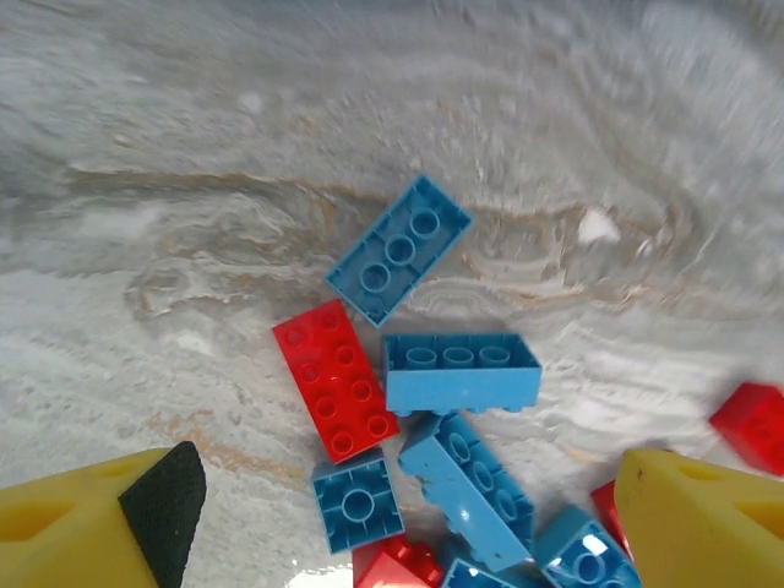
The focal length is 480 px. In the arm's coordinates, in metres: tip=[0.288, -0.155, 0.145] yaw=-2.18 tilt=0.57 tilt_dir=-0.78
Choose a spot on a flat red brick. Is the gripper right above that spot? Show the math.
Flat red brick: at (335, 377)
Going straight down, the gripper lands at: (376, 407)
Gap right in the picture ≈ -0.018 m
Gap up in the picture ≈ 0.013 m
Picture right, in the arm's axes = (cos(yaw), sin(yaw)) = (cos(-2.18), sin(-2.18)) = (-0.572, -0.820)
Picture up, in the arm's axes = (-sin(yaw), cos(yaw)) = (0.820, -0.572)
Move = gap right × picture right + gap up × picture up = -0.018 × (-0.572, -0.820) + 0.013 × (0.820, -0.572) = (0.021, 0.007) m
Goal = tip + move = (0.288, -0.155) + (0.021, 0.007) = (0.309, -0.148) m
Length of the move = √(0.021² + 0.007²) = 0.022 m
Lined up (within 0.02 m)? 0.022 ≥ 0.02, so no
